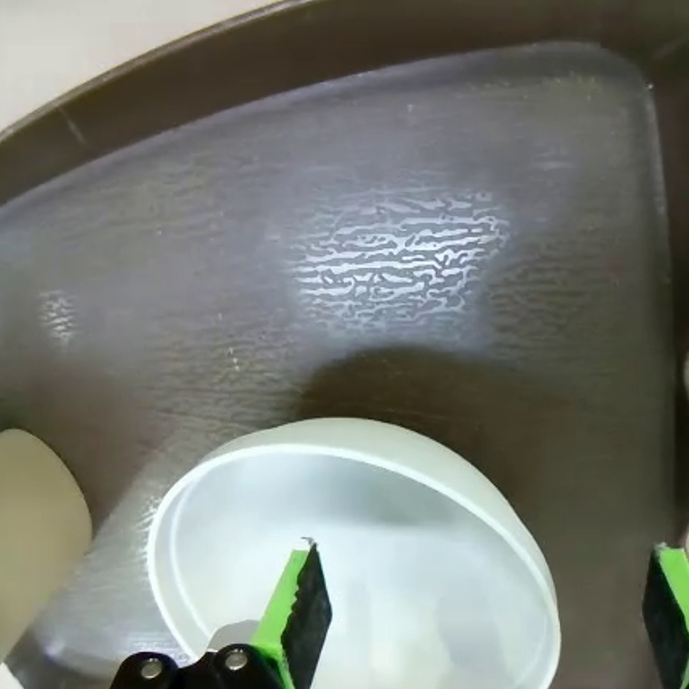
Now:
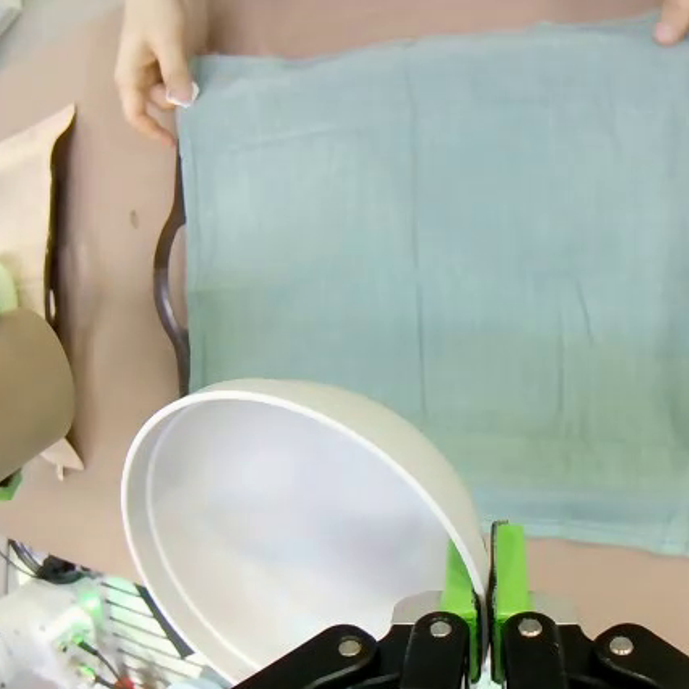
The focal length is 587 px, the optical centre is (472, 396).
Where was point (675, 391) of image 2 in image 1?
hidden
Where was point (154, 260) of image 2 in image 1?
out of view
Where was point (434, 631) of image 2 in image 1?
on the gripper
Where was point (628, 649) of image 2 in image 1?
on the gripper
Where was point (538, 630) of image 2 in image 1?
on the gripper
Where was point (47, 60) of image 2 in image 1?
out of view
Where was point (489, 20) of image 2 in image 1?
out of view
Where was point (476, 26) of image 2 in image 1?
out of view
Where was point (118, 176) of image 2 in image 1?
out of view
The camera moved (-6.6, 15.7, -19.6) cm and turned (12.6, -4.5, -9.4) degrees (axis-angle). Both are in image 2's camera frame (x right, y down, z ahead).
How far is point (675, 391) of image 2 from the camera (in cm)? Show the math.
Same point in image 1: hidden, so can't triangulate
Depth ≈ 36.7 cm
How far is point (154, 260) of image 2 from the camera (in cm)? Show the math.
Same point in image 1: out of view, so can't triangulate
Depth ≈ 42.6 cm
